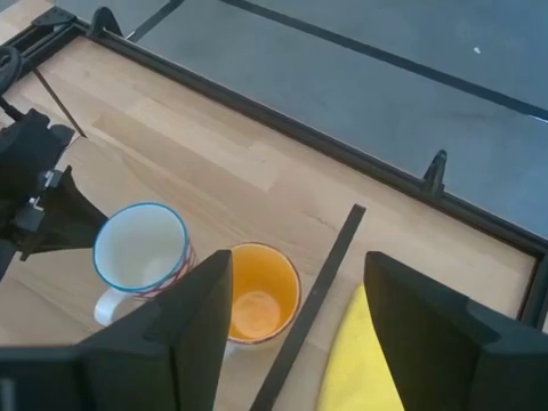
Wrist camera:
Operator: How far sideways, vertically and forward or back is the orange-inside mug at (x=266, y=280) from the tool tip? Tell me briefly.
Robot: Move 17 millimetres to the left, 144 millimetres down and 227 millimetres forward.
